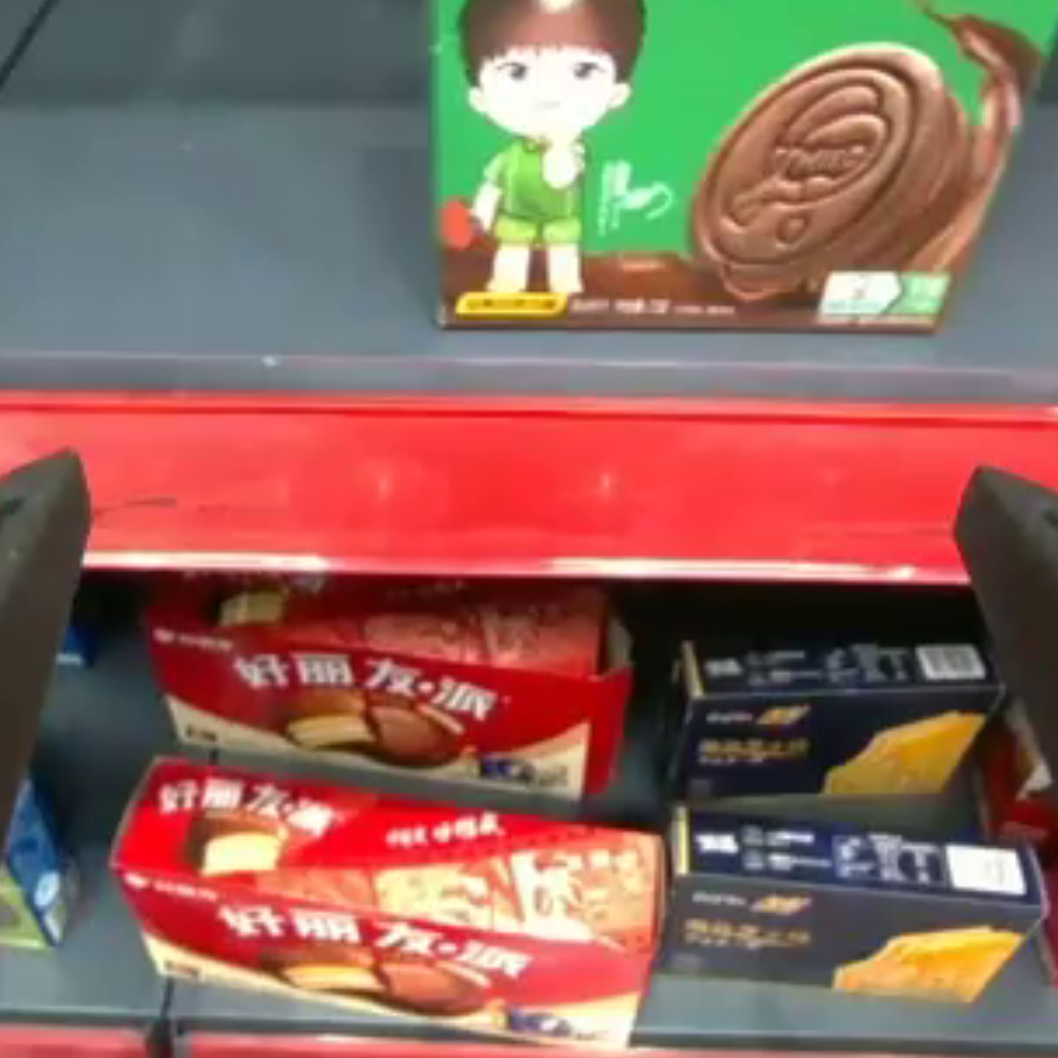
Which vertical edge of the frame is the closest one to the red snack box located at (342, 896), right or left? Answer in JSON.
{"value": "left"}
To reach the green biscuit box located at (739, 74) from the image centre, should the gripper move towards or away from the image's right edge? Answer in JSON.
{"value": "towards"}
